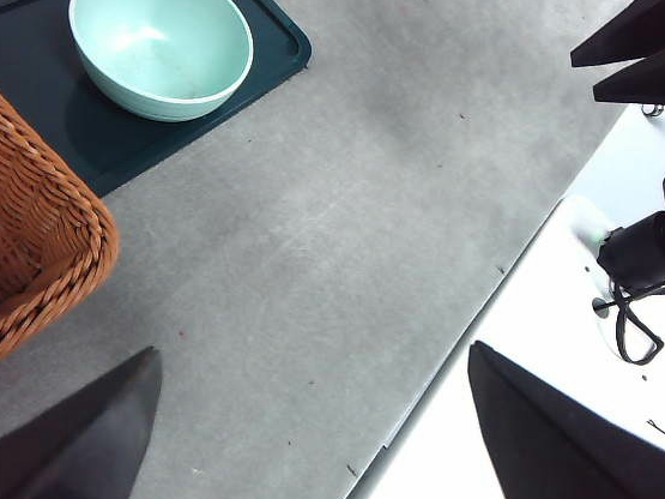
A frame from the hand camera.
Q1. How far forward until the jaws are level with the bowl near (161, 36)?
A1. about 34.4cm

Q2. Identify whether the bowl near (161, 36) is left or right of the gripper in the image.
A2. left

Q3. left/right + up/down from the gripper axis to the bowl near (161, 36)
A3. left: 12.2cm / up: 6.2cm

